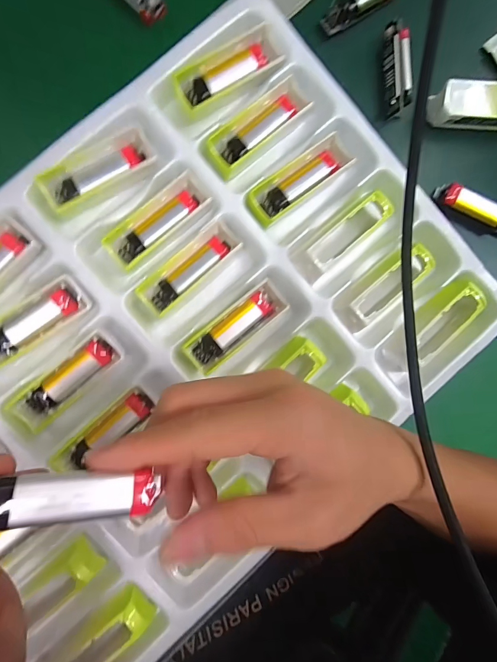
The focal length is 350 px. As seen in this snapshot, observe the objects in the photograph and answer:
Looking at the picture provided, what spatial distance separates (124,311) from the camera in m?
0.246

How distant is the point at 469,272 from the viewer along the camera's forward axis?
0.865 feet

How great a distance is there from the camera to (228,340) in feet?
0.834

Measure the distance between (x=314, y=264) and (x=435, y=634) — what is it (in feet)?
0.767

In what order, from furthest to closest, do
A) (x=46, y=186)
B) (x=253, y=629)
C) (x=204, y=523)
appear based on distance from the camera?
(x=253, y=629)
(x=46, y=186)
(x=204, y=523)

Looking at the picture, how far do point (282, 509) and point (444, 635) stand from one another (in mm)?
149

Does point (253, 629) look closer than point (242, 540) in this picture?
No

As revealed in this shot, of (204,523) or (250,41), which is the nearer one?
(204,523)

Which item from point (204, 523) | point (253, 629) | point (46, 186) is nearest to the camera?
point (204, 523)

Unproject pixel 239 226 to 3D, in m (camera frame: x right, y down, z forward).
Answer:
(-0.006, -0.077, 0.253)

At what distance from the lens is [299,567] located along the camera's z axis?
0.989 feet

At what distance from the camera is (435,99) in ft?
0.902

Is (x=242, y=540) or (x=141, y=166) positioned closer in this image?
(x=242, y=540)

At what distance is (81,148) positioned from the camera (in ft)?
0.792

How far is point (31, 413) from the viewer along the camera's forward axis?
241 mm

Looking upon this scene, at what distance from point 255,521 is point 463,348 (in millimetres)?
221

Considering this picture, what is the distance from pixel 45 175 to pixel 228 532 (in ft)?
0.811

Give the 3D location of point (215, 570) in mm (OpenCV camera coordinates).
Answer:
(-25, 178, 257)

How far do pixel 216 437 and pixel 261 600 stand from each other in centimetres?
24.3

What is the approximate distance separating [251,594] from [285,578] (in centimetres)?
3.1

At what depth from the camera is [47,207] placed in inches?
9.61

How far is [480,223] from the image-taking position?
283 millimetres

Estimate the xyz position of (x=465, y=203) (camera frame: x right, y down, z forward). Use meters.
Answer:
(0.172, -0.101, 0.274)
